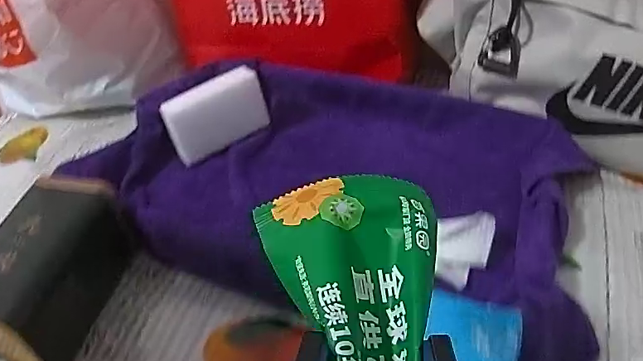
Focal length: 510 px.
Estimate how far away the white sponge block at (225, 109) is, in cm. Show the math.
Actual span: about 8.3 cm
Edges: (170, 137), (261, 91)
Span in pixels = sqrt((261 - 170)^2 + (137 - 91)^2) = 102 px
Distance = focal length * actual span / span in pixels = 510 * 8.3 / 102 = 41.5 cm
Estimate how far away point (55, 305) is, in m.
0.253
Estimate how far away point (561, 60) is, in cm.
35.0
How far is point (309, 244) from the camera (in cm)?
13.2
